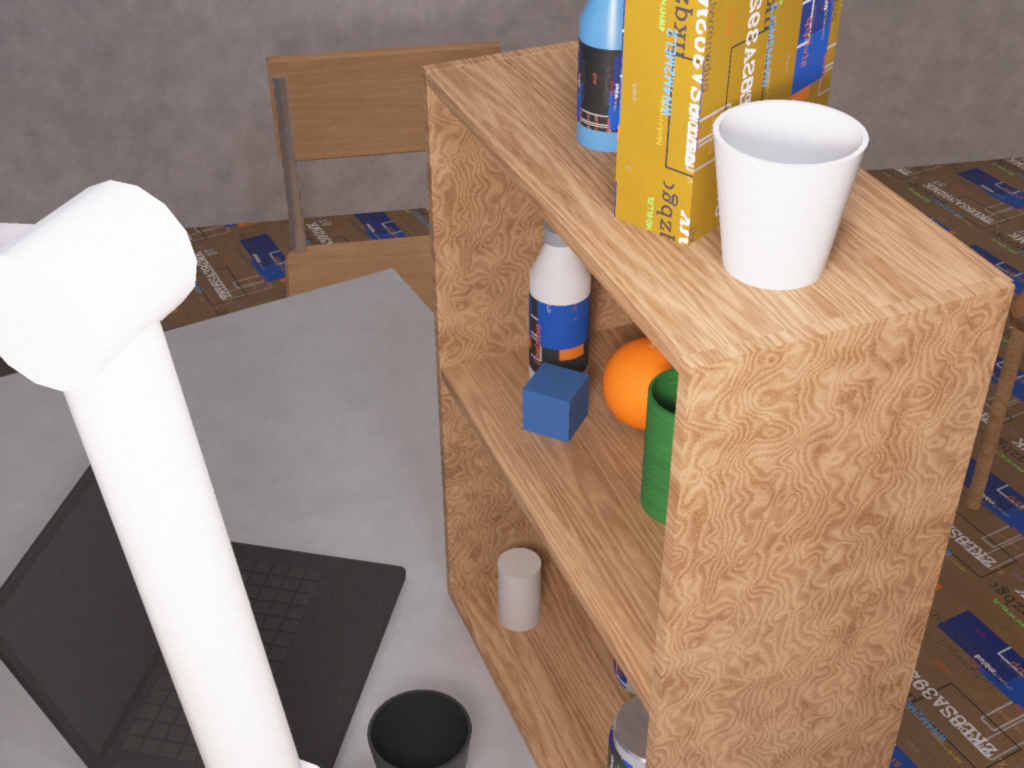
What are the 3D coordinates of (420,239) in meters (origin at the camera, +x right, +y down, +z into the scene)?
(-0.180, -0.285, 2.578)

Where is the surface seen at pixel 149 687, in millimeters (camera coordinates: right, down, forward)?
(-355, 297, 1281)

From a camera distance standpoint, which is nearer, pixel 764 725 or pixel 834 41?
pixel 834 41

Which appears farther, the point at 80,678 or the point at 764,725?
the point at 80,678

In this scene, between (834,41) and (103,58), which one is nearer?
(834,41)

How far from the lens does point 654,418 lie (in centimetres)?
99.3

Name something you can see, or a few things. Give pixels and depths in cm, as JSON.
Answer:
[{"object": "block", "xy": [555, 402], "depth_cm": 110.4}, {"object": "cylinder", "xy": [519, 589], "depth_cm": 130.3}]

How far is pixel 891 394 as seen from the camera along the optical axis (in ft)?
2.594

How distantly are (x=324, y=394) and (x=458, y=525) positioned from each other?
1.373 feet

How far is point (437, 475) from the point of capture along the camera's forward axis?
1.554 meters

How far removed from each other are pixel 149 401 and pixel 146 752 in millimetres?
635

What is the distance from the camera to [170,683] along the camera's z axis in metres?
1.284

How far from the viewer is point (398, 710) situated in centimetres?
115.6

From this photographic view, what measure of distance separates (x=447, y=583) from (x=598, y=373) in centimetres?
32.4

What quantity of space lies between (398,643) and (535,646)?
0.464 ft

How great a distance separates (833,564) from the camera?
86.5 centimetres

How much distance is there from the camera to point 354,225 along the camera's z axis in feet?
11.656

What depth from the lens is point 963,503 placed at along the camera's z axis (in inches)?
103.59
